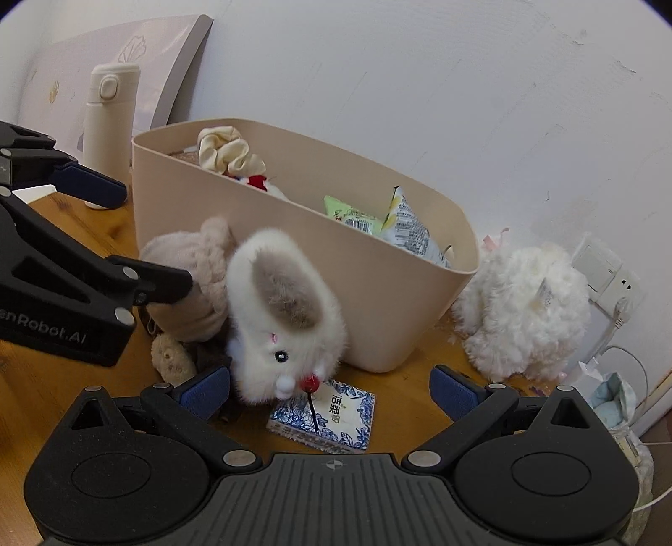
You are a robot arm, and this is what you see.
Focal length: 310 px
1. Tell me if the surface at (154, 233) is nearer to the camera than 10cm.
no
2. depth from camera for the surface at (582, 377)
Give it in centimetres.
30.1cm
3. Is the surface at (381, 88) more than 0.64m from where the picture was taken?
no
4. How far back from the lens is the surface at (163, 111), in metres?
0.491m
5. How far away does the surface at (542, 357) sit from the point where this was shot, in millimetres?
259mm
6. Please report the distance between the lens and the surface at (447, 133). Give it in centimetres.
39.2cm
